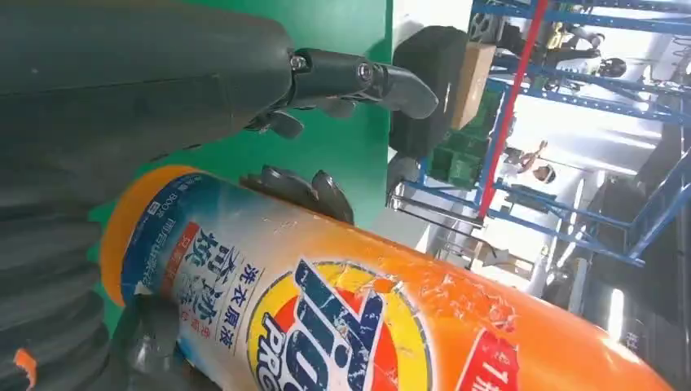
> How far from the camera would you say the surface at x=486, y=121 is in feet? Just the number.
6.9
> How far does the surface at x=359, y=208 lie from the point of view of this shot in feet? Just the number.
2.6
> From where the camera is, is the surface at x=254, y=160 the more distant one compared to the surface at x=473, y=183? Answer yes or no.
no
> Distance of the surface at x=359, y=208 relative to the surface at x=486, y=121 in feet? Just the number.
5.3
> dist the surface at x=473, y=183 to the surface at x=254, y=160 in feet? Just the number.
6.8
